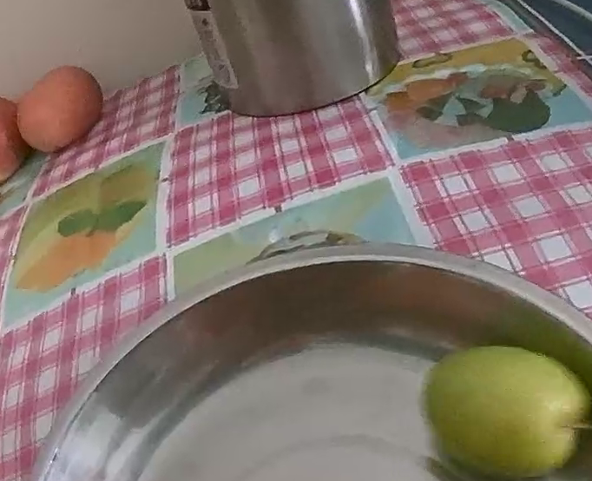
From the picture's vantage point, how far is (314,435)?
18.0 cm

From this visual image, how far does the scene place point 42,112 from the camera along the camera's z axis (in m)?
0.391

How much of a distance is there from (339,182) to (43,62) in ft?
1.109

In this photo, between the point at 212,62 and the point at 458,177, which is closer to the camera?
the point at 458,177

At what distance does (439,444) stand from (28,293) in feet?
0.842

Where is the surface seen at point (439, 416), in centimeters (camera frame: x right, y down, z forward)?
(4.3, 5.3, 15.0)

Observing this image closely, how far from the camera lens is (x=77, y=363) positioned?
24.6cm

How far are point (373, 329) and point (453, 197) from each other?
85mm

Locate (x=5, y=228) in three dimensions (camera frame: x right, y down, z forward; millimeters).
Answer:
(-221, -25, 364)

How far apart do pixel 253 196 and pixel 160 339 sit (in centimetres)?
10.7

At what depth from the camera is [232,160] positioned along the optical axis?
311 millimetres

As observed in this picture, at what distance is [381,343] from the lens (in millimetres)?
191

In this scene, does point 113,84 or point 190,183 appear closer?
point 190,183

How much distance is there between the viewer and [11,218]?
0.371 m

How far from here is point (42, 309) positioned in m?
0.284

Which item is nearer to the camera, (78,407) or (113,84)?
(78,407)

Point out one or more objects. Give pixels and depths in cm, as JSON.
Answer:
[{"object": "metal basin", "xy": [91, 427], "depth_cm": 18.5}]

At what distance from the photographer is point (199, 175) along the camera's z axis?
31.2 cm
